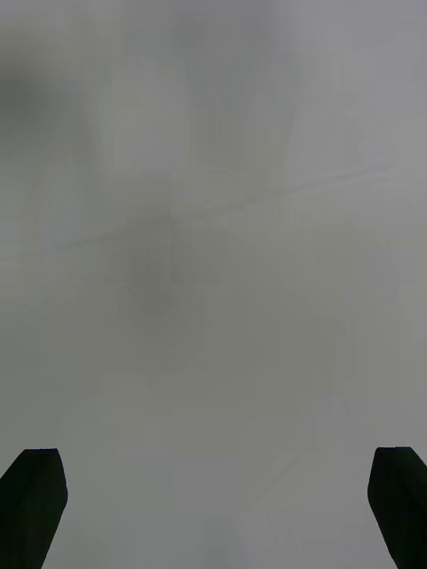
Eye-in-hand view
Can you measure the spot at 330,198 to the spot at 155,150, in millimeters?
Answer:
The distance is about 193 mm.
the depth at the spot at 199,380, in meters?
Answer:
That's 0.302 m.
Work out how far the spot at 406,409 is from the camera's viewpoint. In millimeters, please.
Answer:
Somewhere near 265 mm.
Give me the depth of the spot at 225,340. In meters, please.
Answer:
The spot at 225,340 sits about 0.307 m away.
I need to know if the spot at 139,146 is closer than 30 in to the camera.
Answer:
yes
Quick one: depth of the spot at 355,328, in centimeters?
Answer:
The spot at 355,328 sits about 28.9 cm away.
